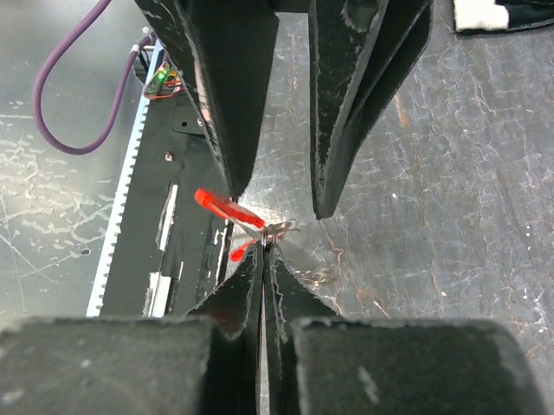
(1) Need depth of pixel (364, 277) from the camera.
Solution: Somewhere near 36.6 cm.
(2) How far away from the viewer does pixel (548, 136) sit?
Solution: It's about 39.3 cm away.
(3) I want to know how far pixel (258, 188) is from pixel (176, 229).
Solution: Estimated: 9.6 cm.
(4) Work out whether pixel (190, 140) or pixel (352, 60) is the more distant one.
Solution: Looks like pixel (190, 140).
